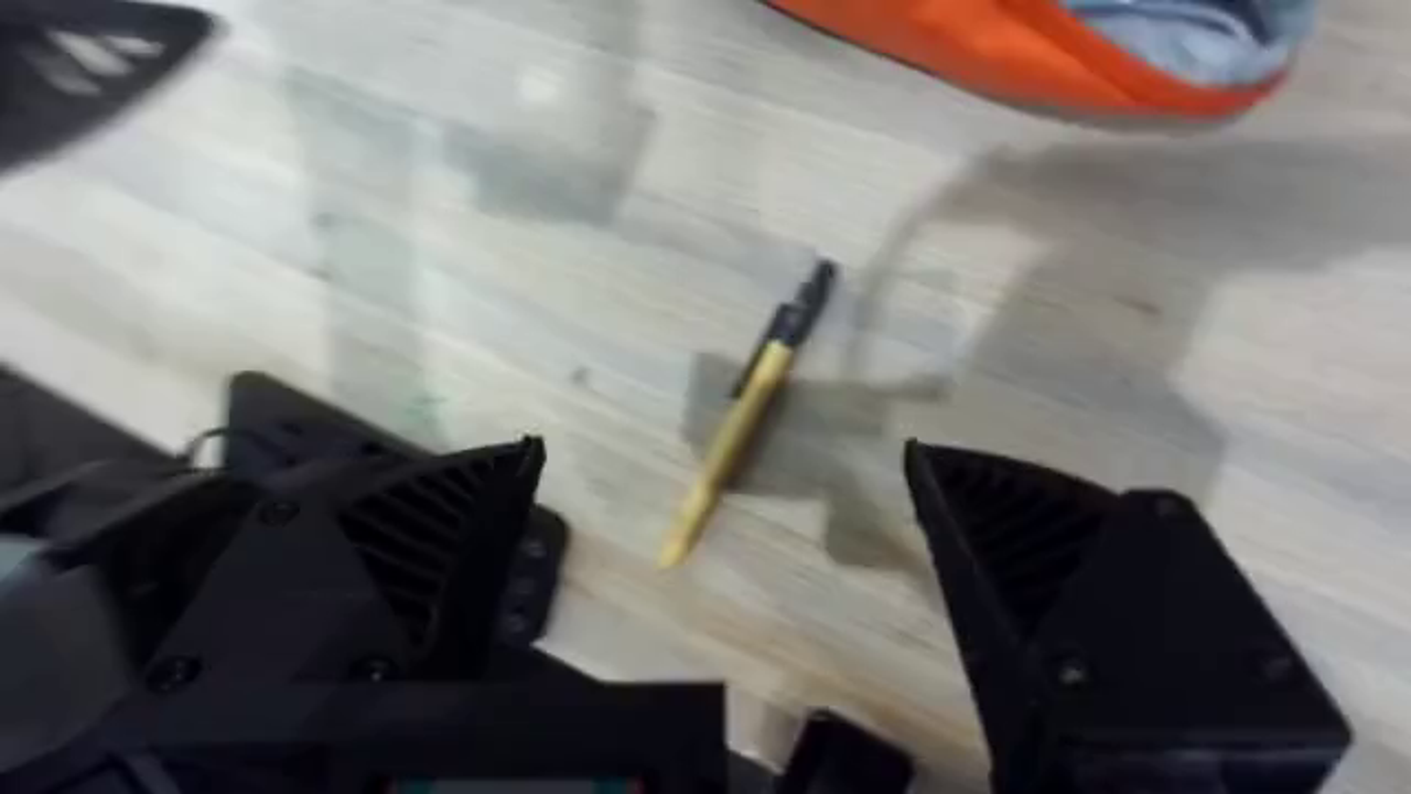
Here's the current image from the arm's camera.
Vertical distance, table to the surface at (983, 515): 18.2 cm
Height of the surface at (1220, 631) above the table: 20.5 cm
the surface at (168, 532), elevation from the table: 12.0 cm
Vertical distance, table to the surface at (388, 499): 21.5 cm
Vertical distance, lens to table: 30.3 cm
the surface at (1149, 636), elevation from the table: 20.8 cm
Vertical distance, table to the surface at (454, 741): 24.9 cm
